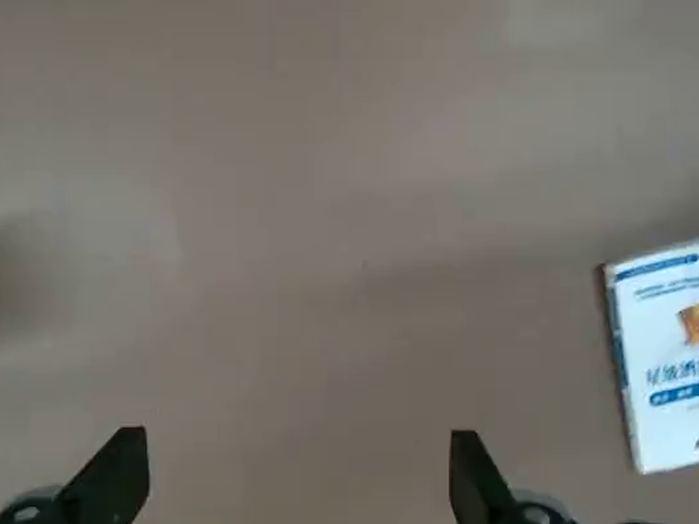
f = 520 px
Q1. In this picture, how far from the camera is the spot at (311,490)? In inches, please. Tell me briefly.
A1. Roughly 21.0 inches from the viewpoint.

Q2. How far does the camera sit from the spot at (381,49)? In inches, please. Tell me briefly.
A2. That's 19.8 inches.

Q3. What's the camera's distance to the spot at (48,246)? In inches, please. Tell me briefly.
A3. Looks like 18.6 inches.

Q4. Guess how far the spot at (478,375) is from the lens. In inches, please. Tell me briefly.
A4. Its depth is about 21.5 inches.

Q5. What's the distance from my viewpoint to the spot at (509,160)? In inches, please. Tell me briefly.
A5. Around 21.0 inches.

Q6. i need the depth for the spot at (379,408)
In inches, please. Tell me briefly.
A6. Looks like 21.1 inches.

